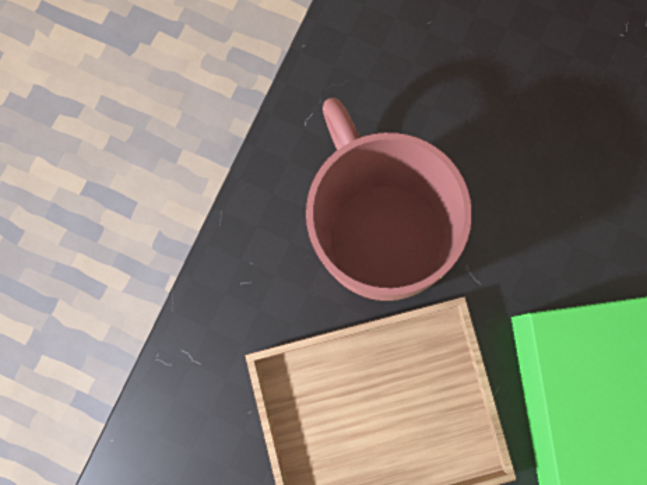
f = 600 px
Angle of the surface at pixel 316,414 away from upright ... 90°
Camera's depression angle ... 79°
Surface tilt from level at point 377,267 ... 0°
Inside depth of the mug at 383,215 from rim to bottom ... 7.3 cm
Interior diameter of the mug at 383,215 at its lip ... 7.3 cm
